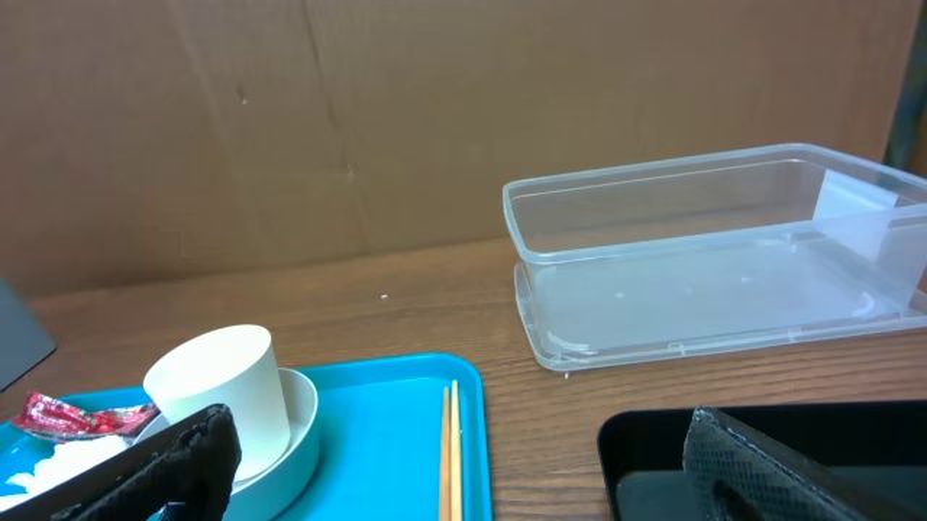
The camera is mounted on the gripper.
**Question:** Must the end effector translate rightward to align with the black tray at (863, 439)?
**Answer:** Yes

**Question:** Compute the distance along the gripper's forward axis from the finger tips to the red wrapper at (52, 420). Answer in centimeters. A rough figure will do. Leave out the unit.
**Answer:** 21

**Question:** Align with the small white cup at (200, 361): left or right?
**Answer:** left

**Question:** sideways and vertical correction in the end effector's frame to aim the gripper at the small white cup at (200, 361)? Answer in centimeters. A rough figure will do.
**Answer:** 18 left, 12 down

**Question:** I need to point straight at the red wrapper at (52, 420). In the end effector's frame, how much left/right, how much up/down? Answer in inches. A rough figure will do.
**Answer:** 13 left, 8 down

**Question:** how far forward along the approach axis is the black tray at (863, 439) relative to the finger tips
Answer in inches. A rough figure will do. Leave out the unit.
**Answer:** 5

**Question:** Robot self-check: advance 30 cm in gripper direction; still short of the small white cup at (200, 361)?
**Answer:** No

